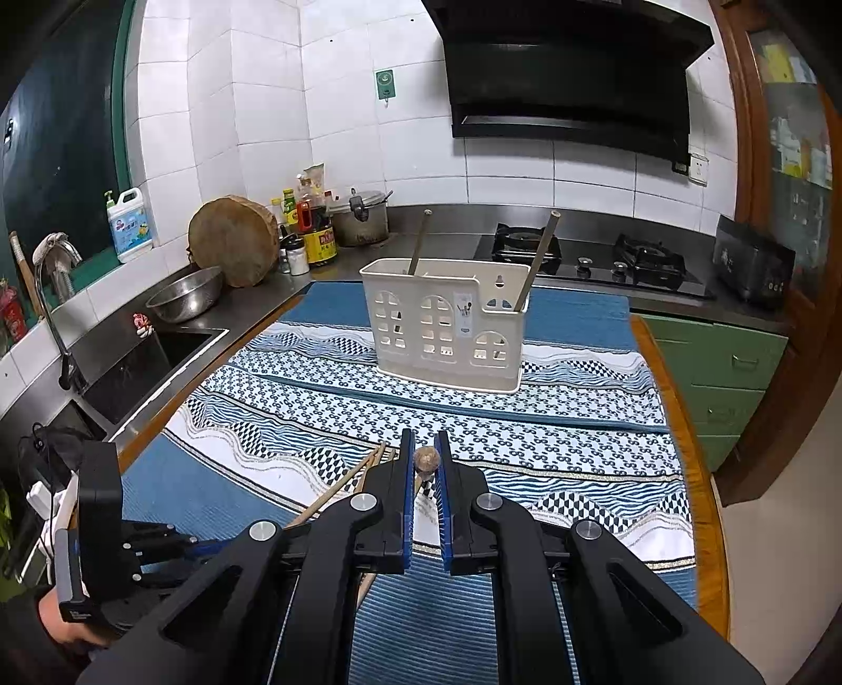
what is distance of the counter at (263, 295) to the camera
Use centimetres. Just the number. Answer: 83.3
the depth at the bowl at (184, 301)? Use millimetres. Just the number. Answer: 723
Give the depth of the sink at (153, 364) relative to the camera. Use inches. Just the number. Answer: 27.3
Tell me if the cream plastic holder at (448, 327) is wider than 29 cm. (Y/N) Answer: N
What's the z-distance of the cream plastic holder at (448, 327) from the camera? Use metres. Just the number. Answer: 0.362
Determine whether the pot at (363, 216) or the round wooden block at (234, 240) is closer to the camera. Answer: round wooden block
